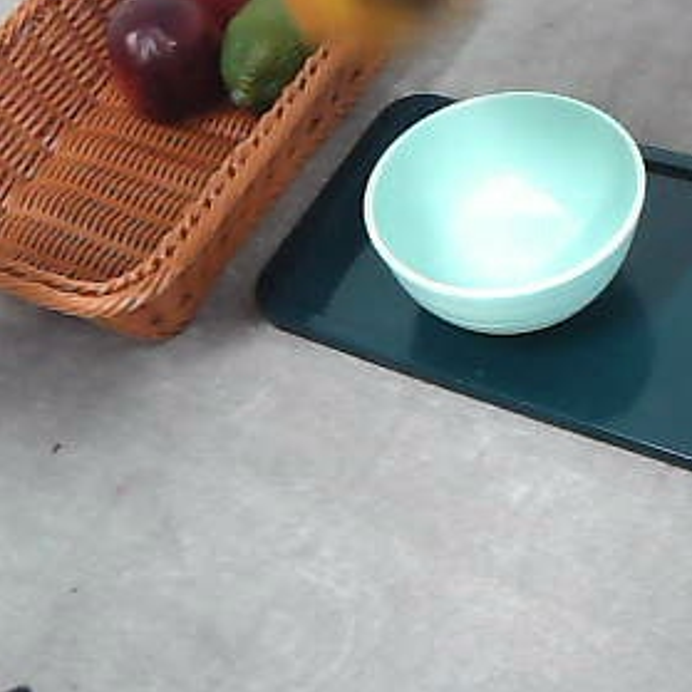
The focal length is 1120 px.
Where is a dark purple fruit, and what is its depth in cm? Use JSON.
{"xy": [162, 33], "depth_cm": 55.9}
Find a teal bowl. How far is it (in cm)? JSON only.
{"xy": [502, 207], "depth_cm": 52.1}
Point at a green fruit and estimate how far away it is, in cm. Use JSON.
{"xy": [266, 48], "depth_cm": 55.5}
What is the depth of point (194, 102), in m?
0.587
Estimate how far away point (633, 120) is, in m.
0.573
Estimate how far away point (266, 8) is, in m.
0.564
